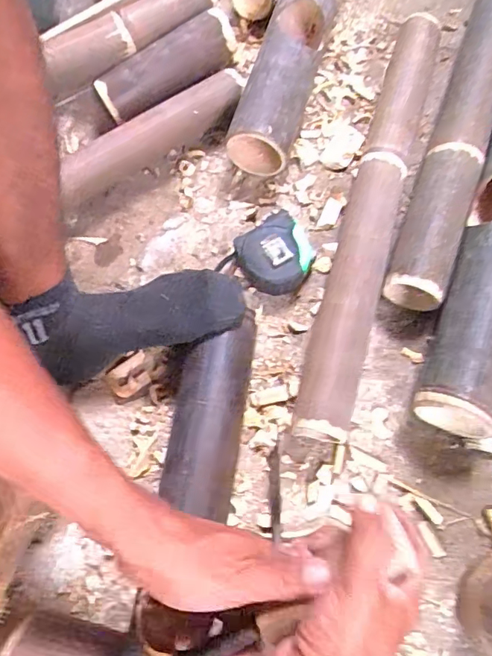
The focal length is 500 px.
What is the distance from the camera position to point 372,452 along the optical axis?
0.506 metres

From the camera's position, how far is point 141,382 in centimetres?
52.5

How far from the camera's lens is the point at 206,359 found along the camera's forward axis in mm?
471

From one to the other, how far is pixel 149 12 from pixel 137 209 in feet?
0.834

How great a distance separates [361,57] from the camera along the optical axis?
2.192 ft

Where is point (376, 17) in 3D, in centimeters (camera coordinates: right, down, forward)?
(18.2, -43.2, 68.9)

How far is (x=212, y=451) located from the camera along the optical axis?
0.437 m

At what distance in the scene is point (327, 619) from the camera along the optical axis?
291mm

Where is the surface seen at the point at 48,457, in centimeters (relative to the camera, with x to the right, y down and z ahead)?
(-11.5, 7.5, 28.9)

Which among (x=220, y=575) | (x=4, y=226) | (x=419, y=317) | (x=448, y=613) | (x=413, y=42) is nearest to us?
(x=220, y=575)

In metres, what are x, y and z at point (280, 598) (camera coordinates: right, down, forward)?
(0.022, 0.169, 0.310)

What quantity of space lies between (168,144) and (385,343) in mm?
363

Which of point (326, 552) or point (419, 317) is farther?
point (419, 317)

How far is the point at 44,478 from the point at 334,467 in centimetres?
29.8

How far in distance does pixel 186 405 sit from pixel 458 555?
29.6 centimetres

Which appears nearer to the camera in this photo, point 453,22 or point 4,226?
point 4,226

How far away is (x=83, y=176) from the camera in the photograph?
0.584 meters

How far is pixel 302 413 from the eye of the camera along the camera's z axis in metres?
0.462

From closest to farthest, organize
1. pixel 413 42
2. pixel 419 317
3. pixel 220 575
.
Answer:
1. pixel 220 575
2. pixel 419 317
3. pixel 413 42

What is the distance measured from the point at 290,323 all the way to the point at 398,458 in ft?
0.588

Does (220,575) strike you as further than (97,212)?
No

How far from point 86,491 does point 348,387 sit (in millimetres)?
256

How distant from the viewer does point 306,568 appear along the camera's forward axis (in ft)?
1.043
